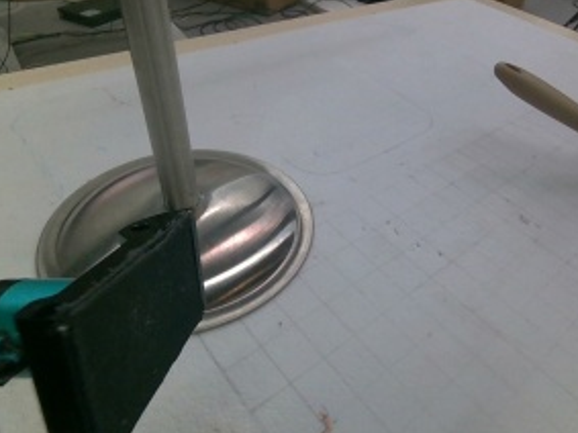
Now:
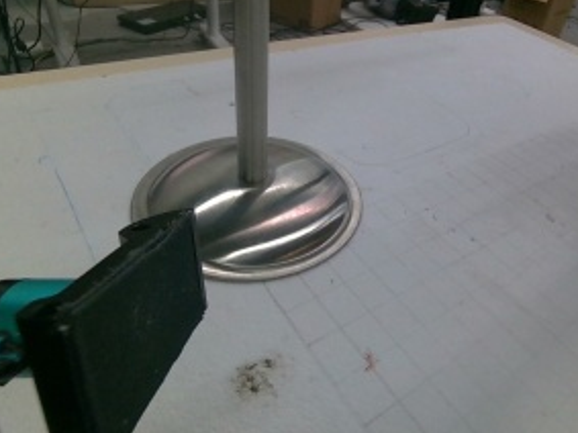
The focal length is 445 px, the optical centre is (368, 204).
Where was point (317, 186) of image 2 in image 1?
[260, 207]
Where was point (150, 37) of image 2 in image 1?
[96, 30]
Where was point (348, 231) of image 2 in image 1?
[298, 259]
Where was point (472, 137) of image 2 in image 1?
[435, 131]
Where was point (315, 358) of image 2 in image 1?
[260, 427]
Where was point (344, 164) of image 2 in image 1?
[292, 176]
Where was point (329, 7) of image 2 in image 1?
out of view
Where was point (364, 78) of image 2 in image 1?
[315, 70]
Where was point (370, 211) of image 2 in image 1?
[323, 230]
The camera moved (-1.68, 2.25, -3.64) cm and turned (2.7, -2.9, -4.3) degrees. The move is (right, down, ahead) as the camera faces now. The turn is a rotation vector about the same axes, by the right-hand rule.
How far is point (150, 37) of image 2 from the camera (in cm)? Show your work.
Match in image 1: (96, 30)
Lens distortion: small
Without the rotation = (96, 30) rotated by (-2.7, 2.9, 4.3) degrees = (143, 40)
Shift in x = 143 − 150 = -7 px, too small to triangulate
Estimated depth ≈ 195.5 cm
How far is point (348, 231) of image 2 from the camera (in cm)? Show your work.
Match in image 1: (298, 259)
Lens distortion: small
Without the rotation = (298, 259) rotated by (-2.7, 2.9, 4.3) degrees = (316, 275)
Shift in y = 275 − 231 = 44 px
Pixels from centre = 275 − 204 = 71 px
Depth = (focal length × move down − pixels from centre × move ahead) ÷ shift = (445 × 2.25 − 71 × (-3.64)) ÷ 44 = (1001.25 − (-258.44)) ÷ 44 = 1259.69 ÷ 44 = 28.6 cm
